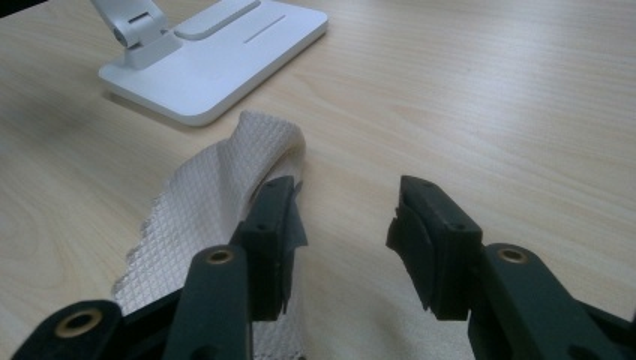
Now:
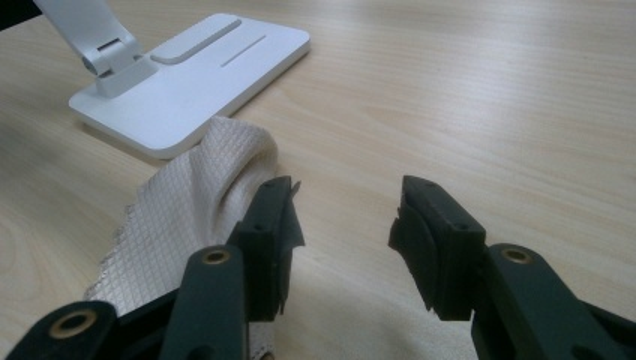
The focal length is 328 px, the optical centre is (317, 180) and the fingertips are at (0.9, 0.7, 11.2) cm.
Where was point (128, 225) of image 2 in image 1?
[154, 218]
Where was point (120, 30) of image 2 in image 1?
[150, 5]
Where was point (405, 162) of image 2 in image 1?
[428, 162]
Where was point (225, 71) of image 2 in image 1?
[247, 47]
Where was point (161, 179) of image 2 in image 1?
[188, 171]
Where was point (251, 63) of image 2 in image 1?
[271, 45]
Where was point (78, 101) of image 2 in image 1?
[107, 71]
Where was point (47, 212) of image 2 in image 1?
[71, 195]
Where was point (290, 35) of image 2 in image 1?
[308, 15]
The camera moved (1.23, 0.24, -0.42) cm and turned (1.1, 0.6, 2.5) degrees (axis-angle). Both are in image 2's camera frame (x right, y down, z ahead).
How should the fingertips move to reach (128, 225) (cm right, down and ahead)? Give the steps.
In image 1: (154, 218)
Lens distortion: small
With the camera's turn undone = (154, 218) rotated by (-1.1, -0.6, -2.5) degrees = (151, 232)
Disparity in x = 151 − 128 = 23 px
Pixels from centre = 151 − 317 = -166 px
Depth = (focal length × move right − pixels from centre × move ahead) / disparity = (328 × 1.23 − (-166) × (-0.42)) / 23 = (403.44 − 69.72) / 23 = 333.72 / 23 = 14.5 cm
Right of the camera = (x − centre x) × depth / focal length = (128 − 317) × 14.5 / 328 = -8.4 cm
Down from the camera = (y − centre y) × depth / focal length = (225 − 180) × 14.5 / 328 = 2.0 cm
From the fingertips = (right, down, depth) − fingertips = (-8.4, 2.0, 14.5) − (0.9, 0.7, 11.2) = (-9.3, 1.3, 3.3) cm
Would the fingertips close on that exact spot? no
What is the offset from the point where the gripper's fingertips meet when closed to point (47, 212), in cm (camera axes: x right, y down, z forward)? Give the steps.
In image 1: (71, 195)
Lens distortion: small, but the shift is too small to rely on once the turn is undone
Estimated depth ≈ 19.5 cm
Right of the camera ≈ -16.3 cm
Down from the camera ≈ 1.9 cm
From the fingertips = (right, down, depth) − fingertips = (-16.3, 1.9, 19.5) − (0.9, 0.7, 11.2) = (-17.2, 1.2, 8.3) cm
Would the fingertips close on that exact spot? no
